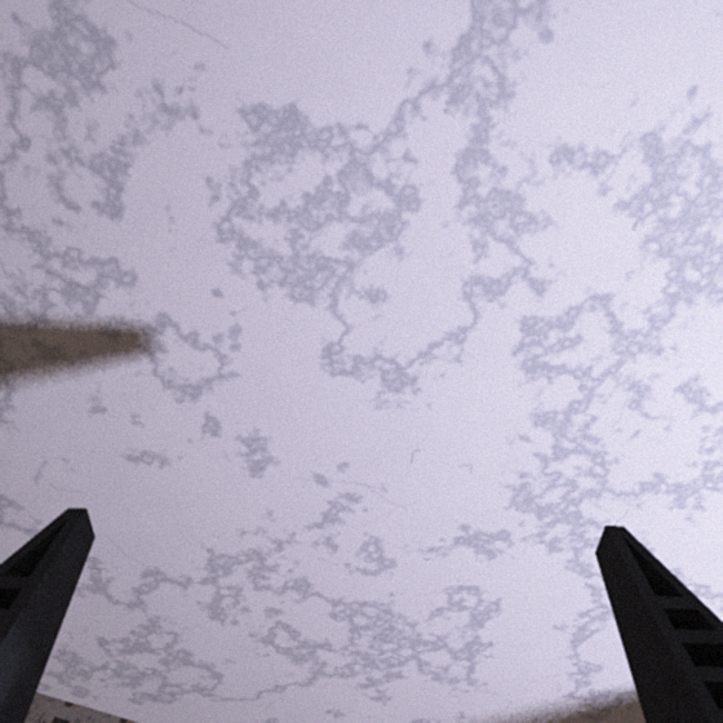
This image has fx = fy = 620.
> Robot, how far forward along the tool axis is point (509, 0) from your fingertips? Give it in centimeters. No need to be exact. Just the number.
9
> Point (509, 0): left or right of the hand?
right
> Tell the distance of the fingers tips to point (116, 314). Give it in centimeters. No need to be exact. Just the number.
12
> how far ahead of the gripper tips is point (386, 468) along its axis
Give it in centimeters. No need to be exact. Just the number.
9
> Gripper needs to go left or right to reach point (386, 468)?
right
